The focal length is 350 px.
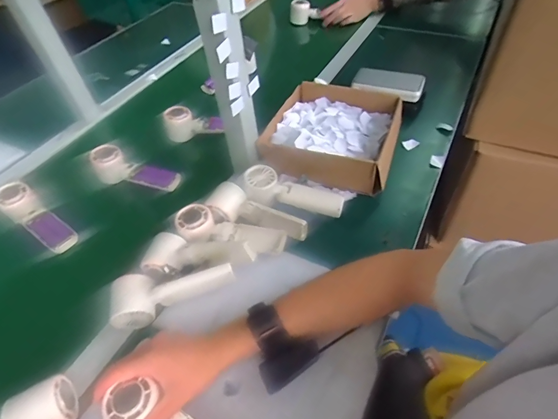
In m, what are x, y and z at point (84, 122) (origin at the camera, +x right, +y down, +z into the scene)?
(-0.428, -0.191, 0.774)

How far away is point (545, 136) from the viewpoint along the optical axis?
0.674 m

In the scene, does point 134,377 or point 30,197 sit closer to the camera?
point 134,377

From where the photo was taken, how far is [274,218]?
53.3cm

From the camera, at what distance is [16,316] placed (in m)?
0.669

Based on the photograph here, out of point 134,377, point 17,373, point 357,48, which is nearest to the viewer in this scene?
point 134,377

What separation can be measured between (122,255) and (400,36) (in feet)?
3.075

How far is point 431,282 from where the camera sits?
366 millimetres

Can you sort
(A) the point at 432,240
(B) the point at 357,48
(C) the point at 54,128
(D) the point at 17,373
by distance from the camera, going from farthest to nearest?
1. (B) the point at 357,48
2. (A) the point at 432,240
3. (C) the point at 54,128
4. (D) the point at 17,373

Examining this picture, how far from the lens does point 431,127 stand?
0.687 metres

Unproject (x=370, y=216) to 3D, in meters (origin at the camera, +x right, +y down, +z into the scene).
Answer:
(0.146, 0.011, 0.562)

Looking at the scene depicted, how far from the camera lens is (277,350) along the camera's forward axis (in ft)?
1.296

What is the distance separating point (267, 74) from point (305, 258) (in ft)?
4.542

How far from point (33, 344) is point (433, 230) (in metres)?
0.956

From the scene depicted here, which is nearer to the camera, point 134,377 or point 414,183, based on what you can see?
point 134,377

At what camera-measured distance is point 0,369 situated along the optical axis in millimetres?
637

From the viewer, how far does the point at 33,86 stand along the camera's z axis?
724 mm

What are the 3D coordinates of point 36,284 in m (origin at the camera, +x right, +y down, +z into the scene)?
(-0.478, 0.146, 0.693)

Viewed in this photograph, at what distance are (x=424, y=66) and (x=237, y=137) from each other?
2.611 feet

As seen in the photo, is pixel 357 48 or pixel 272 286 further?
pixel 357 48

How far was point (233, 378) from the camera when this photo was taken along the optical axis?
16.39 inches

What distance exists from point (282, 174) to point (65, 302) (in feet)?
1.696

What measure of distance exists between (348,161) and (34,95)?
2.182 feet
